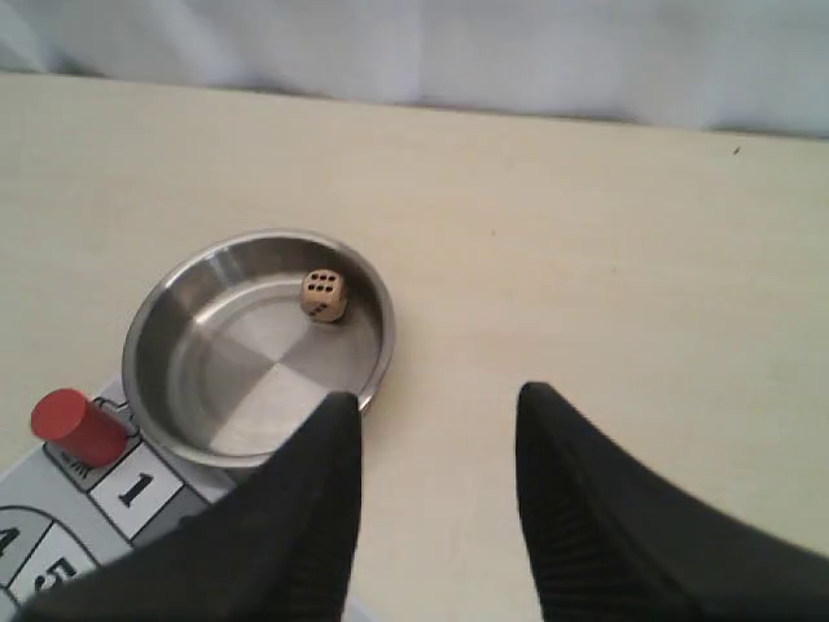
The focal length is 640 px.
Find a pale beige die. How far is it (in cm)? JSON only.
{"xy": [323, 294], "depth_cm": 45.0}
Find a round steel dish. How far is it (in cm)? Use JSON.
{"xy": [162, 362], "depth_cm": 44.0}
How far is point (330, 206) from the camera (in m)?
0.552
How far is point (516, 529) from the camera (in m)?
0.384
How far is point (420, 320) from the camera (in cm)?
47.5
